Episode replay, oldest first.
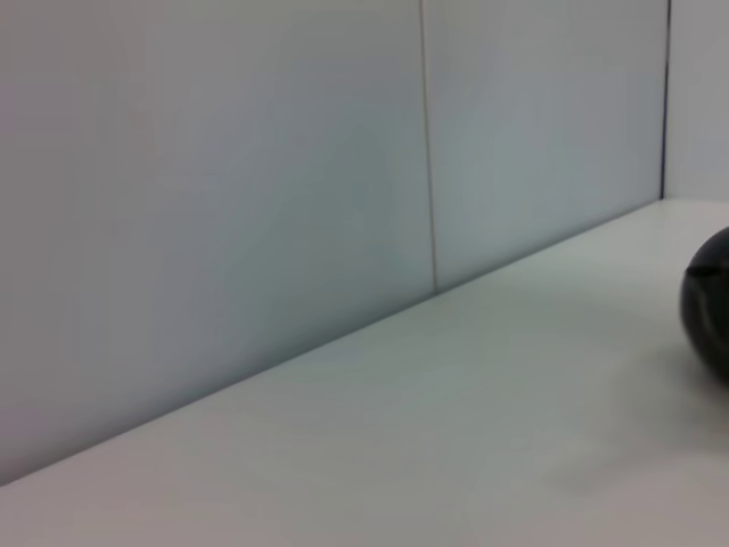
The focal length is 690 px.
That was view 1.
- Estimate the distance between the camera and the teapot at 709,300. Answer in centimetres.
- 32.7 centimetres.
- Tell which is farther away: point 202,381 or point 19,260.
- Point 202,381.
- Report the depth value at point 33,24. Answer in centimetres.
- 35.6 centimetres.
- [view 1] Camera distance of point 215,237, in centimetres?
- 44.7 centimetres.
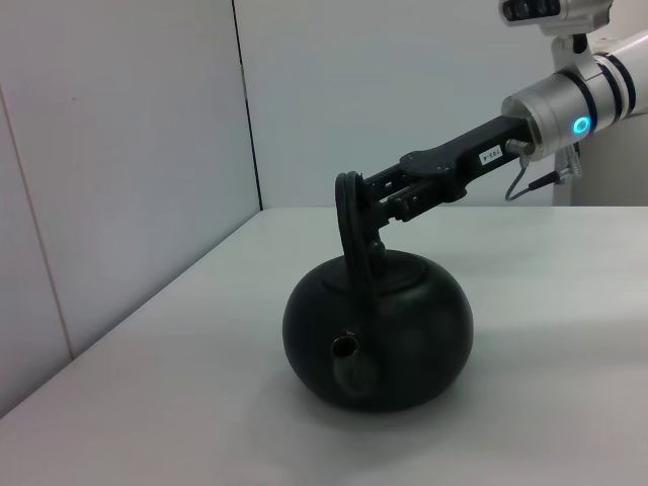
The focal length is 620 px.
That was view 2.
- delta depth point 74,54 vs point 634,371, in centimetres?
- 10.6 centimetres.
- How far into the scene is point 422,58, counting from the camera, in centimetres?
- 76.9 centimetres.
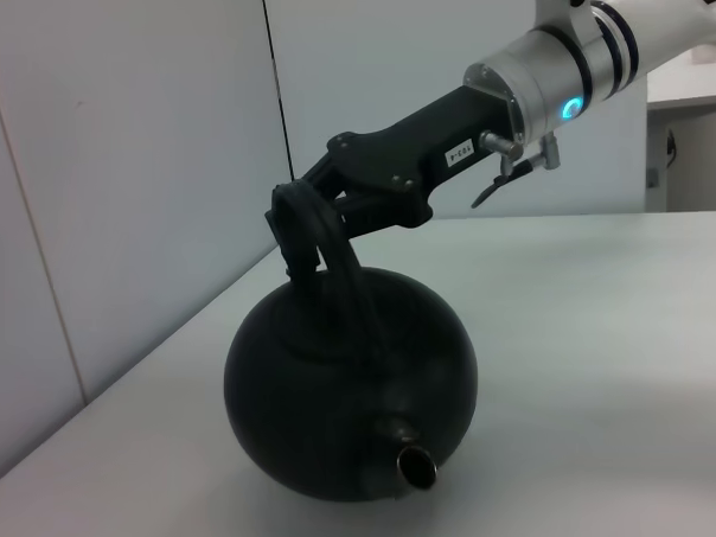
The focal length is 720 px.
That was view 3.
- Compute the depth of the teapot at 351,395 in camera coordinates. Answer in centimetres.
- 33.9 centimetres.
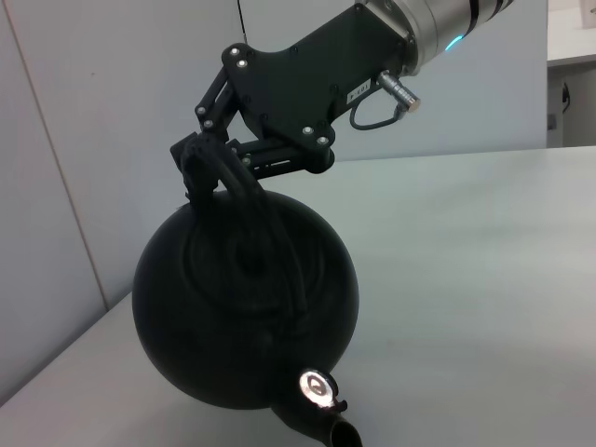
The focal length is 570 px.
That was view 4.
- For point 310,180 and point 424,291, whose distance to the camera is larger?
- Point 310,180.
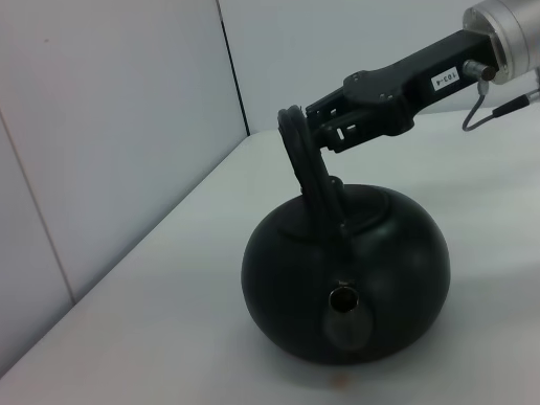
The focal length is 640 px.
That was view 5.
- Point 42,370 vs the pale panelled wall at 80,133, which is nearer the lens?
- Point 42,370.
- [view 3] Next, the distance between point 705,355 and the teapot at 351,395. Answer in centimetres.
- 28.2 centimetres.
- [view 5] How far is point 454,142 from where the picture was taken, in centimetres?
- 70.2 centimetres.
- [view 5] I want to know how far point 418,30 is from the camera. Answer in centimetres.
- 77.7 centimetres.
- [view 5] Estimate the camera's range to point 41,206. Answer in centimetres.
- 53.7 centimetres.
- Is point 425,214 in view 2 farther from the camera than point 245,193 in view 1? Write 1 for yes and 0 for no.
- 1
